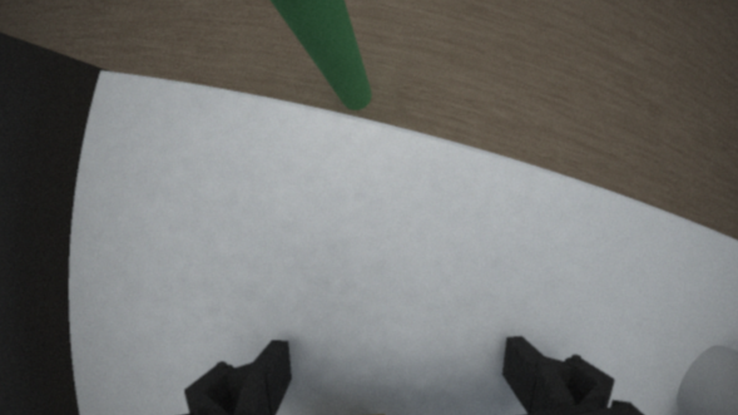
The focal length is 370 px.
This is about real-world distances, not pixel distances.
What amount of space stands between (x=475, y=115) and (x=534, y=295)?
0.91 meters

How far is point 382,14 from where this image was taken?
1.00 meters

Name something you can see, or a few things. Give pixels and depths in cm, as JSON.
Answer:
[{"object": "cup", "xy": [731, 391], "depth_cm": 11.7}]

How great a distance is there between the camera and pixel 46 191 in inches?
8.34

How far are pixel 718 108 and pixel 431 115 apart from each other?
3.776 ft

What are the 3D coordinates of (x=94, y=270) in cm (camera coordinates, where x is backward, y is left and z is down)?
(-18.9, 17.6, 4.0)

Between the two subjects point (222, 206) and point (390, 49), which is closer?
point (222, 206)

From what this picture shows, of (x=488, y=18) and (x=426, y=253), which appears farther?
(x=488, y=18)

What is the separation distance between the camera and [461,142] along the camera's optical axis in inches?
39.58

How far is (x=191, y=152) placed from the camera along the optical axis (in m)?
0.18

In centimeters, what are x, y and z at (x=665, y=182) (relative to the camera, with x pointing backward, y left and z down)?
(-95.5, -99.3, -8.2)

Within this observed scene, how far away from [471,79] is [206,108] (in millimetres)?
953

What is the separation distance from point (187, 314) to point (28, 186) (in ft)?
0.55

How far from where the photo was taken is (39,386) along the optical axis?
0.21 metres

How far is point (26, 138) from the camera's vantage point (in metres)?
0.18

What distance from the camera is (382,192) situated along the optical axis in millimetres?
172

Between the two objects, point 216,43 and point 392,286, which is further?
point 216,43

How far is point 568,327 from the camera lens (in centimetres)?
16.9
